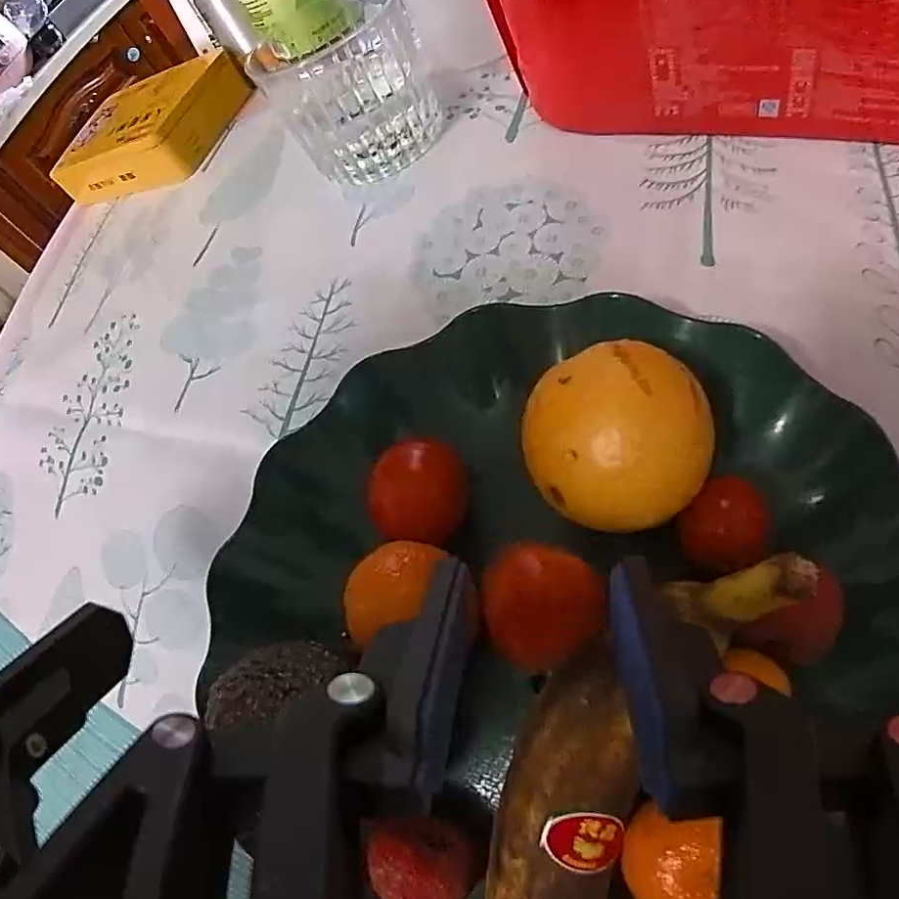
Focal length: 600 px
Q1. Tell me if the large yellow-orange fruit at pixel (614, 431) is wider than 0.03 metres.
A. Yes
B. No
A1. A.

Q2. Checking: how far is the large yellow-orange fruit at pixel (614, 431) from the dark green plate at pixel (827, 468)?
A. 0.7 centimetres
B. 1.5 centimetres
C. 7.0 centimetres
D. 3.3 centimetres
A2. C.

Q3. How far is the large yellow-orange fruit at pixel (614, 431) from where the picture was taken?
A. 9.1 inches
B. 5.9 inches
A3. B.

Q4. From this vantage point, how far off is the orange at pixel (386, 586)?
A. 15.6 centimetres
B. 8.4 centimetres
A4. A.

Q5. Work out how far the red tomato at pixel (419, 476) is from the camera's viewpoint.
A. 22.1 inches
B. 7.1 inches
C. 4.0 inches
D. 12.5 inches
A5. B.

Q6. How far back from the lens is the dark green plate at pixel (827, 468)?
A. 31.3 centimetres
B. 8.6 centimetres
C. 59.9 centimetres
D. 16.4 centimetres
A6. D.

